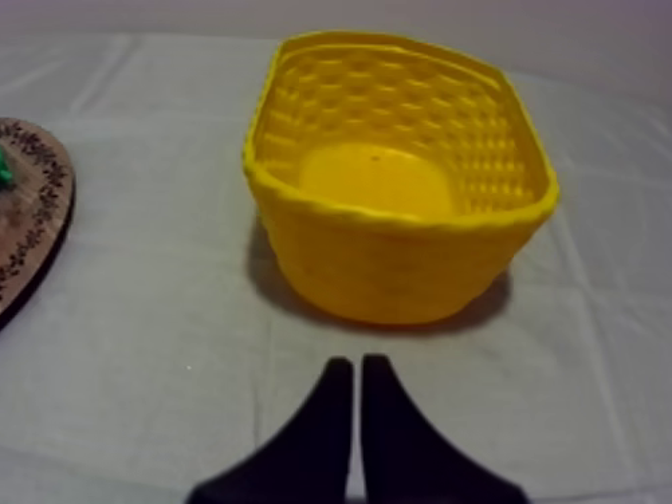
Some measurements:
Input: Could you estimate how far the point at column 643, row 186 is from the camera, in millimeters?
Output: 468
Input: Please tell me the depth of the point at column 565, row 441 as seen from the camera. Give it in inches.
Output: 10.7
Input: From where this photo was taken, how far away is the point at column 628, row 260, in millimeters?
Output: 387
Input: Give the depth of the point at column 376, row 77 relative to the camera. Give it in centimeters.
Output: 40.4
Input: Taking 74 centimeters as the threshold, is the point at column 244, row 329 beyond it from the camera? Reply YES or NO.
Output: NO
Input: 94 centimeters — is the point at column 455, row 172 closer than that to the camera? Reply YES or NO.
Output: YES
